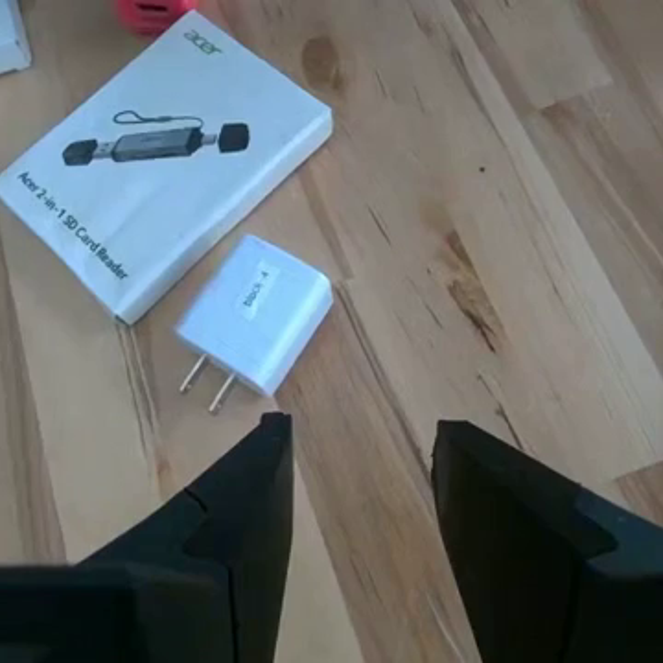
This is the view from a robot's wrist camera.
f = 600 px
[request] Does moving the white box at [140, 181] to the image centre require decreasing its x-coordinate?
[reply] No
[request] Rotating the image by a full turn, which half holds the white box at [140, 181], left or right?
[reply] Left
